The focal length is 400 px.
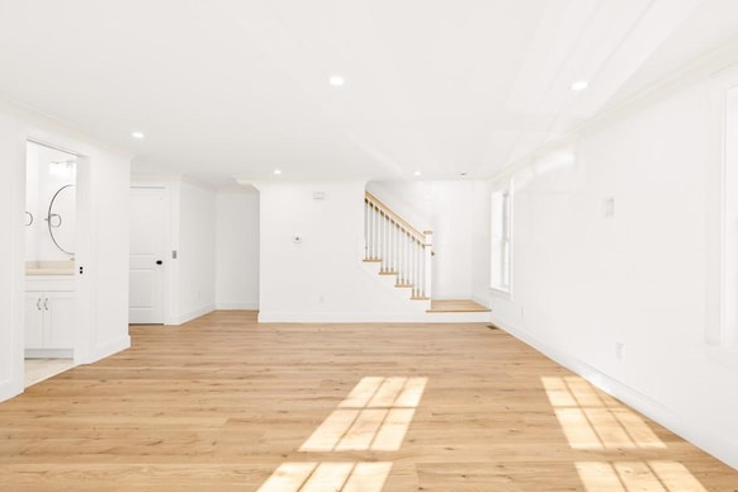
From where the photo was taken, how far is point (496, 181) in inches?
258

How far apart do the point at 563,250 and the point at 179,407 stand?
12.9ft

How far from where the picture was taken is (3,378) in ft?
10.7

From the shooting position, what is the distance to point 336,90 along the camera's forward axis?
9.68 ft

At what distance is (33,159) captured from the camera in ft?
17.4

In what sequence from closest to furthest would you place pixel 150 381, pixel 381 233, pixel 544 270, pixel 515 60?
pixel 515 60
pixel 150 381
pixel 544 270
pixel 381 233

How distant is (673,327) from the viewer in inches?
106

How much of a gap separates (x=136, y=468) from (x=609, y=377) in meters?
3.60

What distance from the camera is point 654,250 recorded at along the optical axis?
9.43ft

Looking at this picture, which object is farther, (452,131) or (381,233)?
(381,233)

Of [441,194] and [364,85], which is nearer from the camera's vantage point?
[364,85]

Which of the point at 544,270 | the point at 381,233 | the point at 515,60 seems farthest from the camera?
the point at 381,233

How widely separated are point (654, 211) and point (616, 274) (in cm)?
65

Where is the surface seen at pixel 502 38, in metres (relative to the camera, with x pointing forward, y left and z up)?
(2.19, -0.74, 1.15)

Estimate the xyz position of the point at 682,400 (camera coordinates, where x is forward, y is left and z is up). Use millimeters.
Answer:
(2608, -2089, -1025)

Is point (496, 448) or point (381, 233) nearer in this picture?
point (496, 448)

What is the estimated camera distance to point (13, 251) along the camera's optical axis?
3.38 meters

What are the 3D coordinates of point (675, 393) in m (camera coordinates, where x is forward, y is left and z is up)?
(2.67, -2.09, -1.01)

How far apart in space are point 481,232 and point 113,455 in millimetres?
6438

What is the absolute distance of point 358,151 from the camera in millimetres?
4827

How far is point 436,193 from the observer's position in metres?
7.98

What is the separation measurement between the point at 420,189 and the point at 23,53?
20.8ft

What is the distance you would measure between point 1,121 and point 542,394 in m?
5.04
